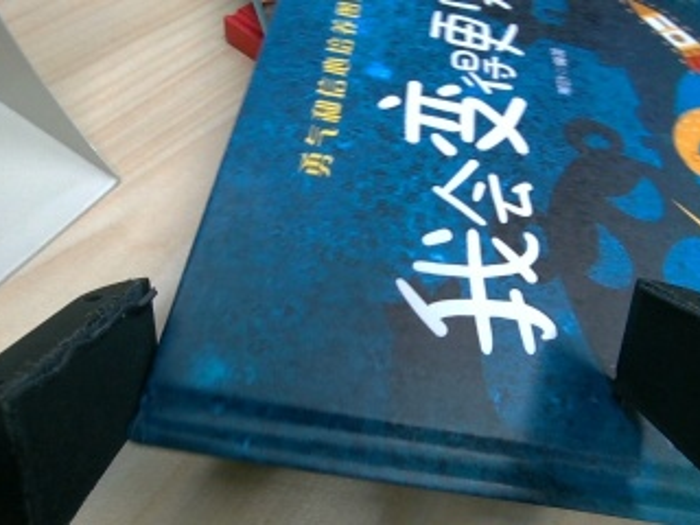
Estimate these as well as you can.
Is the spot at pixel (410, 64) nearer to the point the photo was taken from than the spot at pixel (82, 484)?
No
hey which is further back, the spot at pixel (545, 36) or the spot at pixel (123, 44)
spot at pixel (123, 44)
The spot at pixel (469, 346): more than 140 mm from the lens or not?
No
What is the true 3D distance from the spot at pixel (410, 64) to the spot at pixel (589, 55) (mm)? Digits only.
64
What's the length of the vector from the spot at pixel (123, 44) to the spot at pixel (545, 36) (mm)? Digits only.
156
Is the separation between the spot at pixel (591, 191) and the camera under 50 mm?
No
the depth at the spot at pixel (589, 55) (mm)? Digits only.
154
